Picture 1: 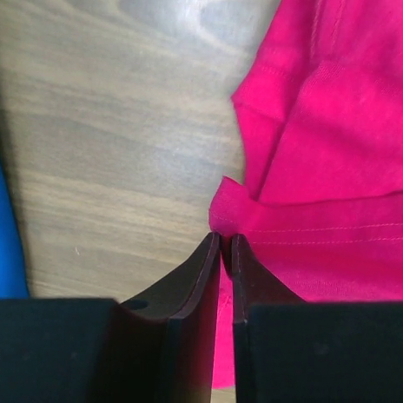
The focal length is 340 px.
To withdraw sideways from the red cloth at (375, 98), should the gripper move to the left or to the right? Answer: left
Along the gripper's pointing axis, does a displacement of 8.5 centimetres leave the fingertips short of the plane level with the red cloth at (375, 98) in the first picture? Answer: No
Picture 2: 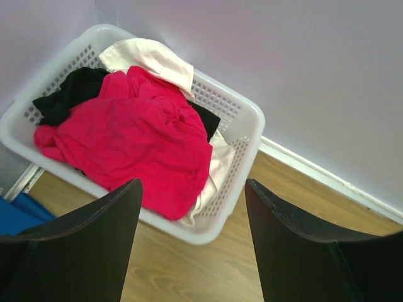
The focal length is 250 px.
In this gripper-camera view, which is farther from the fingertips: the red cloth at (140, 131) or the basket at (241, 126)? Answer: basket
